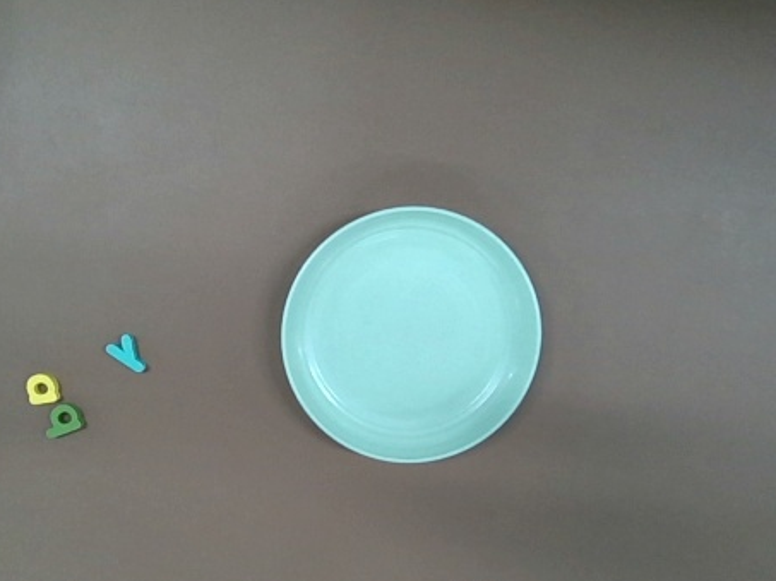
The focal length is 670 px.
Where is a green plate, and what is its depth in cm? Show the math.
Pixel: (410, 338)
Edge pixels: (281, 335), (540, 335)
Size in the image = 540 - 281 = 259 px
Actual size ≈ 19.9 cm
Depth = focal length · actual size / size in the image = 670 · 19.9 / 259 = 51.5 cm
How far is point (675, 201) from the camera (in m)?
0.51
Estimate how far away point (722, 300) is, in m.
0.52
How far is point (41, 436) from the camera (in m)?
0.57
